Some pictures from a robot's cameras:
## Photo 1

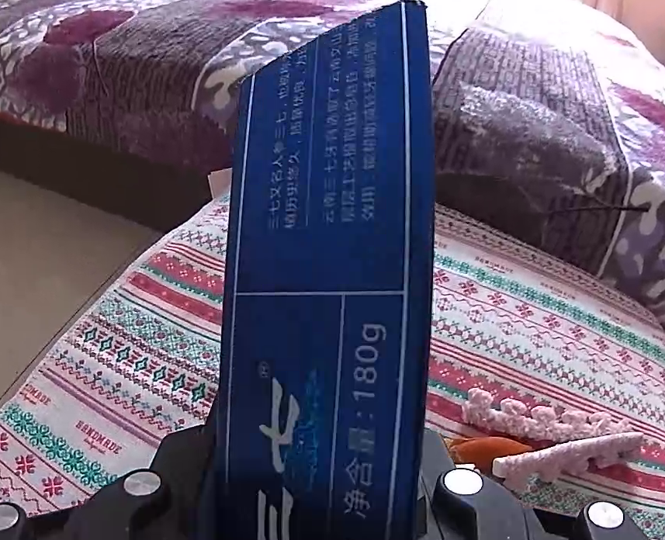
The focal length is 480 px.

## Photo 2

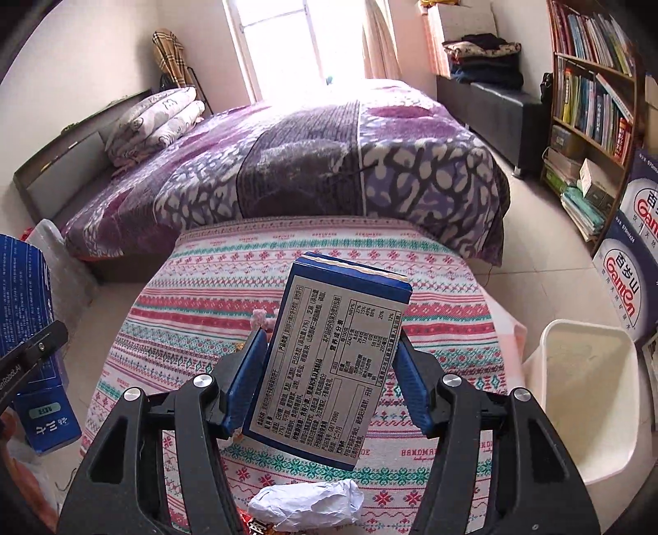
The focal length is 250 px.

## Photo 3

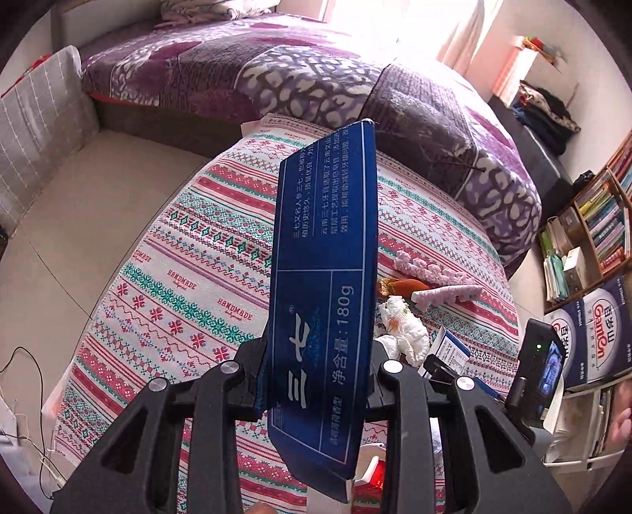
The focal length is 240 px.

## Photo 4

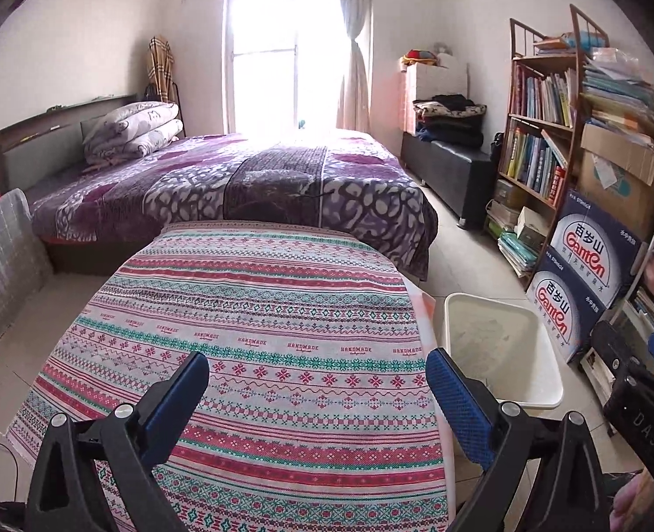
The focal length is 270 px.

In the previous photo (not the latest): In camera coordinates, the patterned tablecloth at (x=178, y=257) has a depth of 10 inches.
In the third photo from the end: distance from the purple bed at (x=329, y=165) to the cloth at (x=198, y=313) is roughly 14 inches
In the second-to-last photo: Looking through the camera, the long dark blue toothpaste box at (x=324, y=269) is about 3 inches away.
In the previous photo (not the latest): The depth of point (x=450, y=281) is 12 inches.
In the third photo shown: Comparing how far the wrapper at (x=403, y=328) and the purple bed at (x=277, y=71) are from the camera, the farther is the purple bed.
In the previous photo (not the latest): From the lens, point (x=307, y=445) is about 3 inches away.
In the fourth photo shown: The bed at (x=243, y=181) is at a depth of 27 inches.
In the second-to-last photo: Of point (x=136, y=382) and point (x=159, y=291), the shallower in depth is point (x=136, y=382).
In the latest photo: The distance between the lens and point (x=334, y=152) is 39 inches.
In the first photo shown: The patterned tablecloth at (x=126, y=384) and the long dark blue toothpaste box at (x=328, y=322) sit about 12 inches from each other.
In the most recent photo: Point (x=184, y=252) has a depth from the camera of 20 inches.
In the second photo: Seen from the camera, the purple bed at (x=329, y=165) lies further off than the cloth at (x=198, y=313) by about 4 inches.
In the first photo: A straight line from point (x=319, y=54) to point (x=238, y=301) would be 2 inches long.
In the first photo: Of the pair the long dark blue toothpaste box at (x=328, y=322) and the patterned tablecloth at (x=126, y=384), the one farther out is the patterned tablecloth.
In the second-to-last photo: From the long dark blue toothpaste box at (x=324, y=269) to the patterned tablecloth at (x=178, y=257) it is 9 inches.
